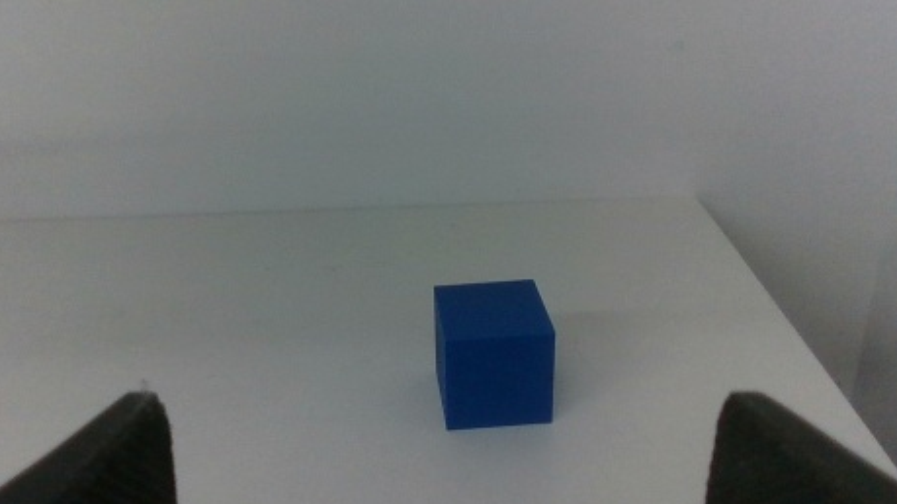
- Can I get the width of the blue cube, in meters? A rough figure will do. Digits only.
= 0.05
